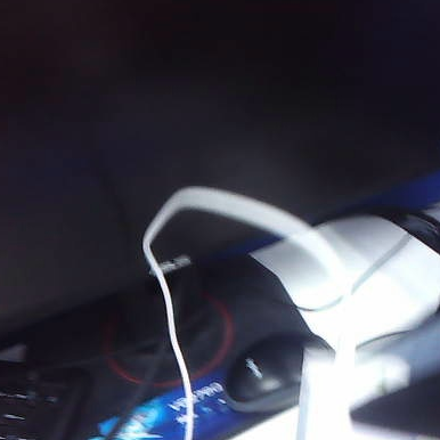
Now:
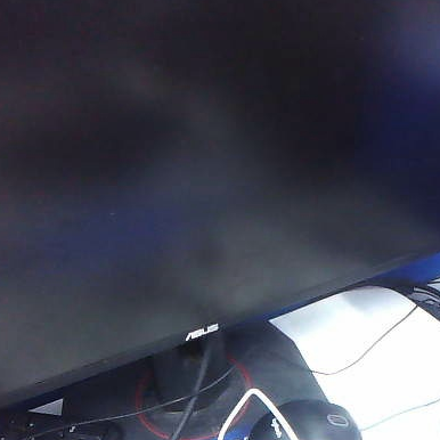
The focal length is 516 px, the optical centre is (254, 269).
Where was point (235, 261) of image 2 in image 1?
[205, 185]
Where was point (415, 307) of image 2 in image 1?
[408, 236]
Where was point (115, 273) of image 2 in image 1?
[60, 200]
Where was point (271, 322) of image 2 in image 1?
[253, 255]
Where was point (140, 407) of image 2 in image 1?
[110, 350]
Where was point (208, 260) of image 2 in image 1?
[172, 184]
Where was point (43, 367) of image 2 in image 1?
out of view
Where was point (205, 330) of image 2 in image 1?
[175, 265]
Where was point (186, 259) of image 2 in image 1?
[146, 183]
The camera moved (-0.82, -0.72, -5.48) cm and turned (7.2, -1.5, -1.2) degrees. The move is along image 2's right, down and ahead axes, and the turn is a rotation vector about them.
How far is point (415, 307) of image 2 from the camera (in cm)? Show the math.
In image 1: (408, 236)
Lens distortion: small
With the camera's turn undone = (408, 236) rotated by (-7.2, 1.5, 1.2) degrees = (423, 304)
Shift in x = 423 - 415 = 8 px, too small to triangulate
Depth ≈ 67.3 cm
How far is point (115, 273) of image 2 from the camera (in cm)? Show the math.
In image 1: (60, 200)
Lens distortion: small
With the camera's turn undone = (60, 200) rotated by (-7.2, 1.5, 1.2) degrees = (78, 262)
Shift in x = 78 - 115 = -37 px
Pixels from centre = 78 - 254 = -176 px
Depth = (focal length * move right - pixels from centre * move ahead) / shift = (516 * (-0.82) - (-176) * (-5.48)) / (-37) = (-423.12 - 964.48) / (-37) = -1387.6 / (-37) = 37.5 cm
